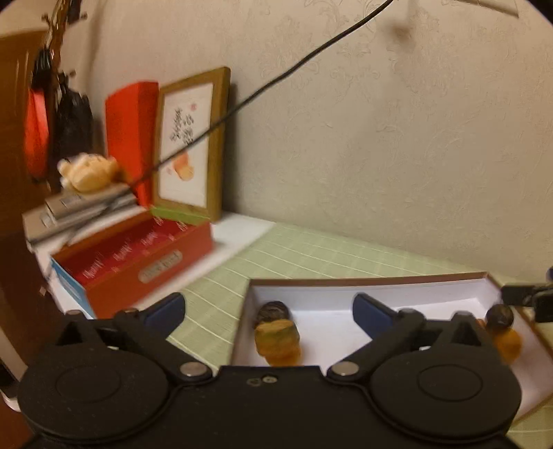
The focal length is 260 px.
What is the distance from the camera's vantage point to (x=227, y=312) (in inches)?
11.48

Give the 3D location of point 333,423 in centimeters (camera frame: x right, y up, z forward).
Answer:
(1.3, -4.0, 4.2)

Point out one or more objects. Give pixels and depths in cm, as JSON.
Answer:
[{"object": "green-orange fruit", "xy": [276, 340], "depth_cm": 19.3}, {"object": "red box", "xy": [145, 263], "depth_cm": 30.3}]

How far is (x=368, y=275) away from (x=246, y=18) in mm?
578

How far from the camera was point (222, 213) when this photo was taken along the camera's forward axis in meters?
0.604

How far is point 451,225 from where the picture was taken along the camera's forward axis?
0.373 meters

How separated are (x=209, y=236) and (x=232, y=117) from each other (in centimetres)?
29.2

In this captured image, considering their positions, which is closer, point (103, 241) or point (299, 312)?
point (299, 312)

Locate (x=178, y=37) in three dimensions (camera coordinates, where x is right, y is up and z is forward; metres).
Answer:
(-0.261, 0.550, 0.530)

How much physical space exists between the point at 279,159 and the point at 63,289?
47.6 centimetres

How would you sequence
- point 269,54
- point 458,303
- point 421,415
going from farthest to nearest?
point 269,54
point 458,303
point 421,415

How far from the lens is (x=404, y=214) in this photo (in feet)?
1.364

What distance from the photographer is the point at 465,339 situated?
0.237 ft

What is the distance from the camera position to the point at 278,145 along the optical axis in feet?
1.655

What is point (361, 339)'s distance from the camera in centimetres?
24.5

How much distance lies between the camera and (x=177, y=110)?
554 mm

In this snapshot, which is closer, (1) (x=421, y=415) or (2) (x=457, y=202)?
(1) (x=421, y=415)

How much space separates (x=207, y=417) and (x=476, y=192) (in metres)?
0.471
